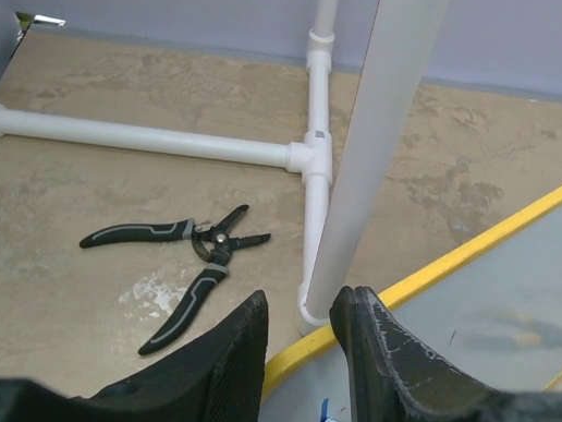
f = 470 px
Looking at this photo, is the spot at (407, 229) farther from the camera than the spot at (518, 50)? (yes/no)
no
Looking at this photo, is the spot at (111, 17) farther from the camera than the spot at (197, 217)? (yes/no)
yes
Looking at this photo, is the spot at (398, 105) farther from the camera than the spot at (33, 28)? (yes/no)
no
